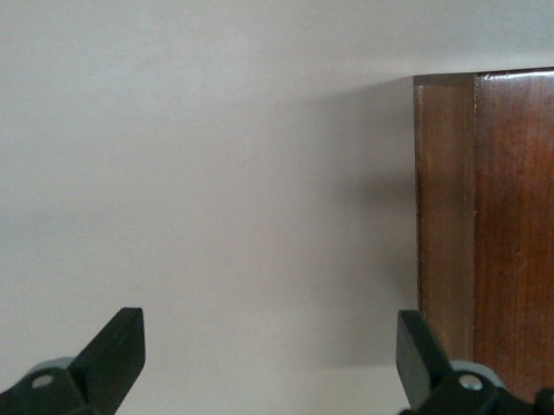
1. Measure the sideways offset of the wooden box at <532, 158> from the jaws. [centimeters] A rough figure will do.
Right 20 centimeters.
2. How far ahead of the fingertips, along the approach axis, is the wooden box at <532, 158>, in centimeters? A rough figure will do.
19 centimeters.
